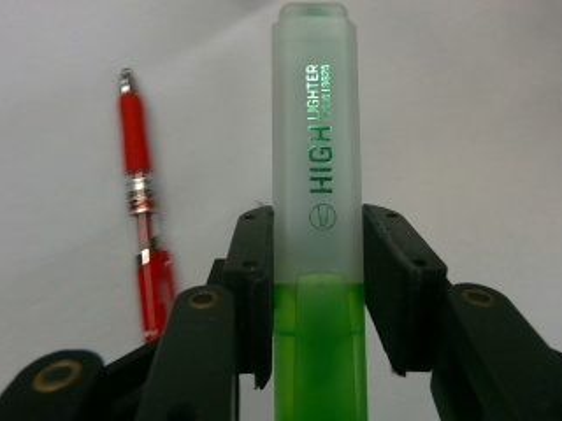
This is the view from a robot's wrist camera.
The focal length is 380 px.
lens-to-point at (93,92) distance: 18 centimeters
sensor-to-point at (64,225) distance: 17 centimeters
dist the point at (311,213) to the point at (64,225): 13 centimeters
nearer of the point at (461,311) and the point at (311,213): The point at (461,311)
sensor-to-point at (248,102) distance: 20 centimeters
